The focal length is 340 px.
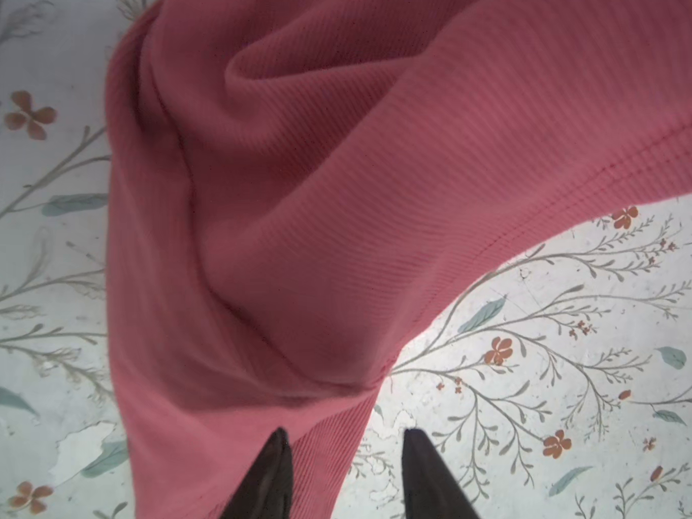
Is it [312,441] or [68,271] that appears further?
[312,441]

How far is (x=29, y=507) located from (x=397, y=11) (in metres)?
0.230

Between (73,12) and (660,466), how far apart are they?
36.3cm

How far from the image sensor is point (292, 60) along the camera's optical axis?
0.351 ft

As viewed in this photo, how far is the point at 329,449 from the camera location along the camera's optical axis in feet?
0.511

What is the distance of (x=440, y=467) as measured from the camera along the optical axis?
73mm

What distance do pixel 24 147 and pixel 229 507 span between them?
12.6cm

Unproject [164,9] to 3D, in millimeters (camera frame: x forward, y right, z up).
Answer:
(101, -54, 69)

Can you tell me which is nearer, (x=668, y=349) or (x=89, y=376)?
(x=89, y=376)

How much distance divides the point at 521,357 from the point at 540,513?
10.2cm

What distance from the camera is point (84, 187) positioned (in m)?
0.121

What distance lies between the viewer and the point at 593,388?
188mm

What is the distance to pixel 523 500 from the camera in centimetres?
19.8

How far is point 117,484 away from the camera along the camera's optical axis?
0.149 m

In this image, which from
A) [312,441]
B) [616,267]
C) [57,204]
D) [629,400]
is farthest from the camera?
[629,400]

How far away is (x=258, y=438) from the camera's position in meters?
0.117

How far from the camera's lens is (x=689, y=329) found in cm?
19.3

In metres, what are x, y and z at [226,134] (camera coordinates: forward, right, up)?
(0.106, -0.037, 0.036)

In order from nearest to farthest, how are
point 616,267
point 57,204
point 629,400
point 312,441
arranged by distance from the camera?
point 57,204 < point 312,441 < point 616,267 < point 629,400

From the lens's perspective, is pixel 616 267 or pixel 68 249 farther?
pixel 616 267

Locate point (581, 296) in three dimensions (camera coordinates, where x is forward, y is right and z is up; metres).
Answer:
(0.172, 0.120, -0.018)

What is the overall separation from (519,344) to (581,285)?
0.042 m

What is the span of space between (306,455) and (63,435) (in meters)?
0.098
